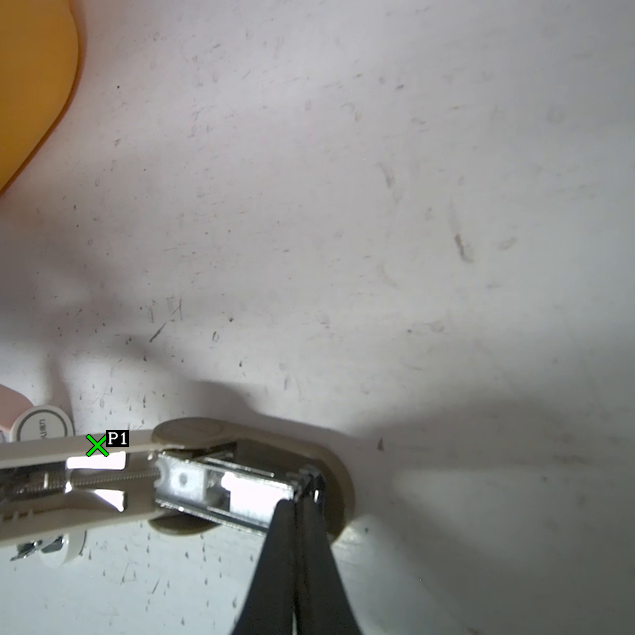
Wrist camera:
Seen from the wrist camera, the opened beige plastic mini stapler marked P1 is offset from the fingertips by 0.057 m to the left.
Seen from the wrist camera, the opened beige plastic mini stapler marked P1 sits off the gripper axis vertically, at 0.007 m up.
